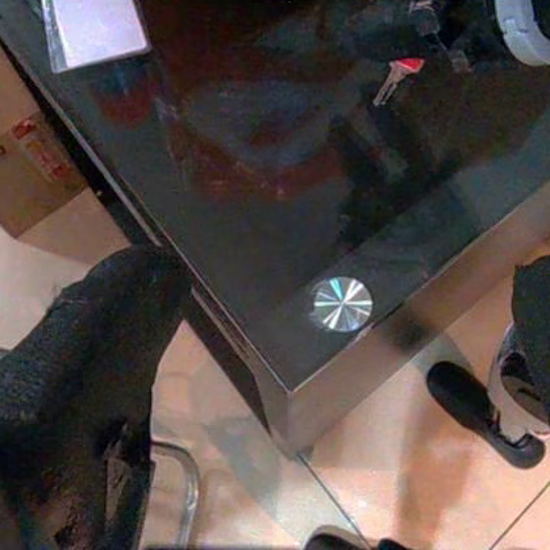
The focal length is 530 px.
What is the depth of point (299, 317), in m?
0.272
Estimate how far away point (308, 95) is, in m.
0.331
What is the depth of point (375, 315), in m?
0.271
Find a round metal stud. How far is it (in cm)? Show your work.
Location: (341, 304)
Edge pixels: (313, 300), (371, 309)
Span in pixels = √((371 − 313)² + (309 − 300)²) = 59 px
Actual span ≈ 3.0 cm
Distance = focal length × actual span ÷ span in pixels = 530 × 3.0 ÷ 59 = 26.9 cm
